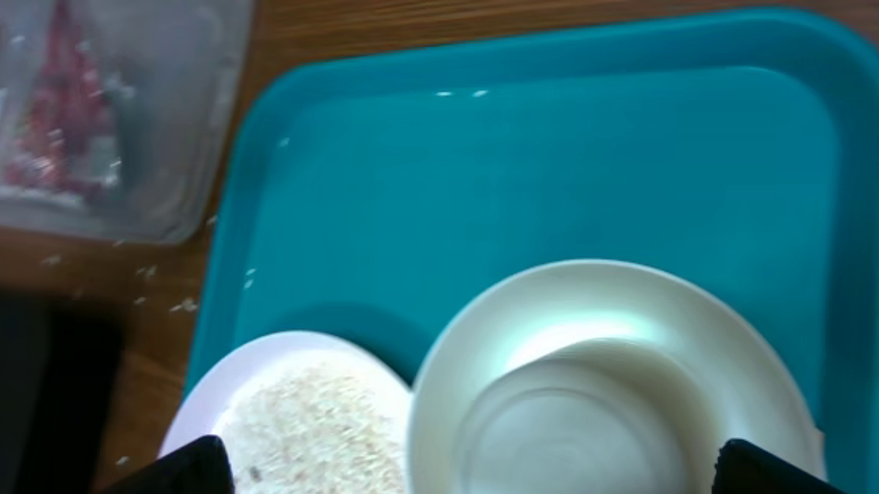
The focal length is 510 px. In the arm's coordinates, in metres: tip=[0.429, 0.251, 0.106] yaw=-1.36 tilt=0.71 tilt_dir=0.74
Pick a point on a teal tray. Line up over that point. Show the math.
Teal tray: pixel (679, 146)
Spot straight below the gripper: (511, 447)
Error right in the picture ≈ 0.039 m
Error up in the picture ≈ 0.103 m
Picture right, in the arm's axes = (cos(yaw), sin(yaw)) = (cos(-1.36), sin(-1.36)) = (0.209, -0.978)
Picture up, in the arm's axes = (-sin(yaw), cos(yaw)) = (0.978, 0.209)
Move = error right × picture right + error up × picture up = 0.039 × (0.209, -0.978) + 0.103 × (0.978, 0.209) = (0.109, -0.017) m
Goal = tip + move = (0.429, 0.251) + (0.109, -0.017) = (0.538, 0.234) m
Length of the move = √(0.109² + (-0.017)²) = 0.110 m
Lined up to begin with (within 0.02 m)? 0.110 ≥ 0.02, so no
